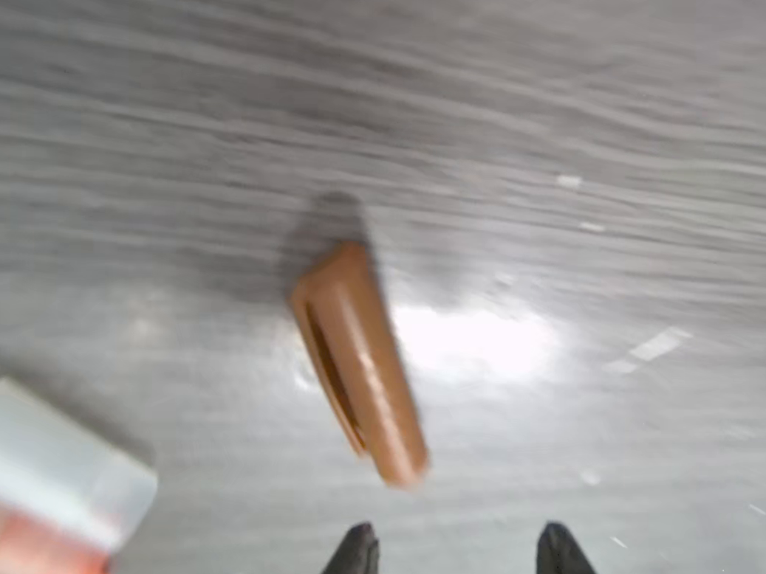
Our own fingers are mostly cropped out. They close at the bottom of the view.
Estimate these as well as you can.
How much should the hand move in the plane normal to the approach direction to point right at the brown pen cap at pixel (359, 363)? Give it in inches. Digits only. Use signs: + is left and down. +0.7, -1.2
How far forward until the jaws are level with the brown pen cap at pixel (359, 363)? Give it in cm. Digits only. 1.8
